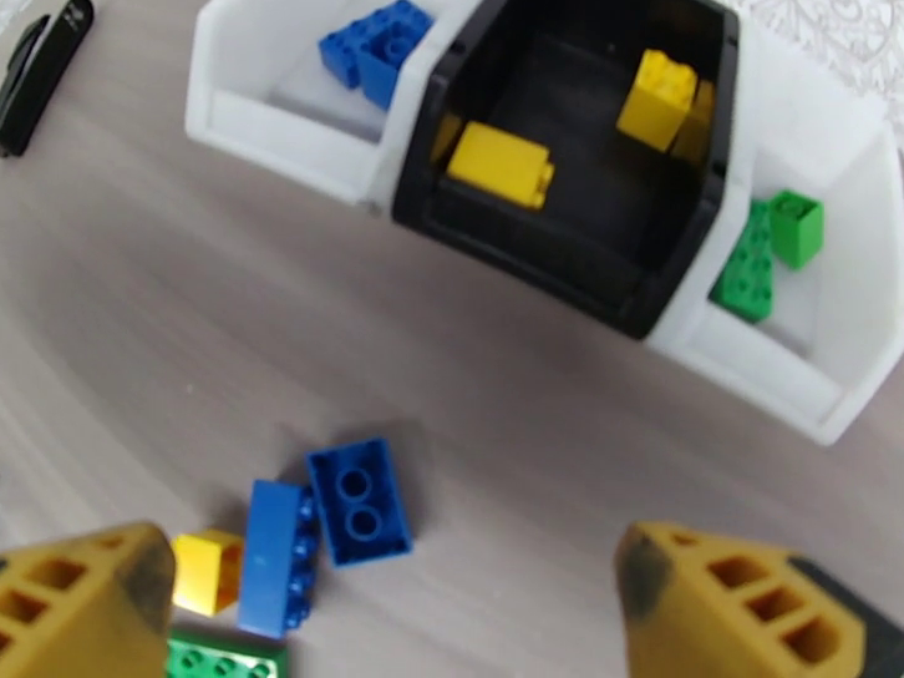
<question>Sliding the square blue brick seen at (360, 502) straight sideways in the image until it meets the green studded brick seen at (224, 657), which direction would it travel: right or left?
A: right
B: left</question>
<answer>B</answer>
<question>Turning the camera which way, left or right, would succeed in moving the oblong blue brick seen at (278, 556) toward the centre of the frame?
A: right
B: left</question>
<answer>B</answer>
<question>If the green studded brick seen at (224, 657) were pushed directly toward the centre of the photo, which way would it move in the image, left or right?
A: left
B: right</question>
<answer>B</answer>
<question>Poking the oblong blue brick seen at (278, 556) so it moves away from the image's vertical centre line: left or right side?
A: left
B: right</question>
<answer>B</answer>
